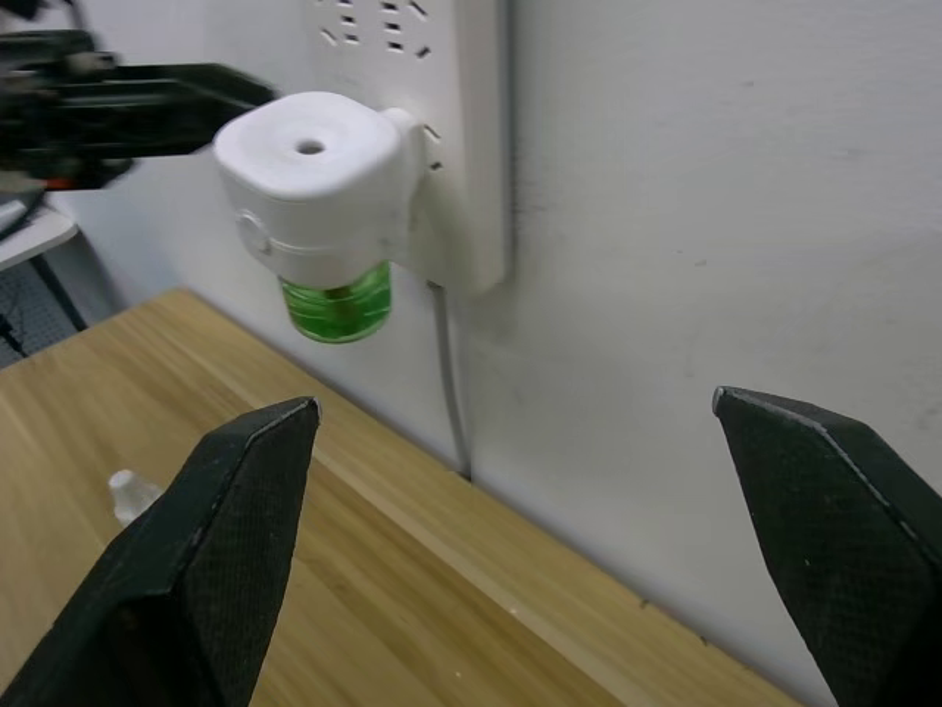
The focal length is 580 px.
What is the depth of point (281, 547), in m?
0.09
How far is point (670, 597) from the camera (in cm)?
34.9
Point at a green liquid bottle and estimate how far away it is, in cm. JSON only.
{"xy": [342, 315], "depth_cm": 21.4}
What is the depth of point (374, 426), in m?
0.46
